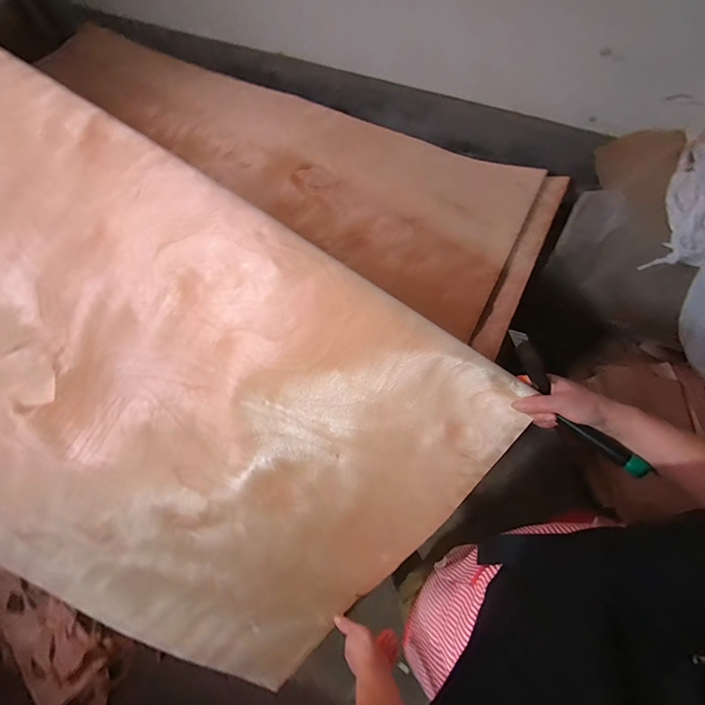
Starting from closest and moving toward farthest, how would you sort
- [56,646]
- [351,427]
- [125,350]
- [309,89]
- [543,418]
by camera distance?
[543,418]
[351,427]
[125,350]
[56,646]
[309,89]

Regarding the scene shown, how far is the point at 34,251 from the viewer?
0.81m

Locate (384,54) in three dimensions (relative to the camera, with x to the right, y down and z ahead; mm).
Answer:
(175, -1644, 2095)

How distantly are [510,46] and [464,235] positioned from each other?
3.362 ft

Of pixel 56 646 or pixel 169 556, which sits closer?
pixel 169 556

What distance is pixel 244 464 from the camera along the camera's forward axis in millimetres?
589

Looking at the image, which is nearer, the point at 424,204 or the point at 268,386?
the point at 268,386

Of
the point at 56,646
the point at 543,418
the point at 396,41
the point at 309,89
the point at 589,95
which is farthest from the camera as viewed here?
the point at 309,89

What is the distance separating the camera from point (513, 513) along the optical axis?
1.21 meters

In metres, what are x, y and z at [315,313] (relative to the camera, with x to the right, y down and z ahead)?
(-0.055, -0.059, 0.566)

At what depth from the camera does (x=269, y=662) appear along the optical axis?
83.8cm

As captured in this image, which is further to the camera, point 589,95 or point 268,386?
point 589,95

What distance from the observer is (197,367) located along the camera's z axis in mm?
642

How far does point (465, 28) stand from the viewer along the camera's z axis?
1763 mm

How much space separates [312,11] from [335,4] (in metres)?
0.16

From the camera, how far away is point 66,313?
76.7 cm

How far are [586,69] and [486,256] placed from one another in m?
0.93

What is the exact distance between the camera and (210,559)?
2.255 ft

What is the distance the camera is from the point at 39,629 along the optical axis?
1174 mm

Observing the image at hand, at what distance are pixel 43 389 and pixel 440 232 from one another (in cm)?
121.3

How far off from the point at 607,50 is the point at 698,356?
1.15 meters

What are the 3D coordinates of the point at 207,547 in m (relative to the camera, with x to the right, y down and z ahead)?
(-0.255, 0.344, 0.669)

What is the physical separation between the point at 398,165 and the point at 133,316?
4.074 feet
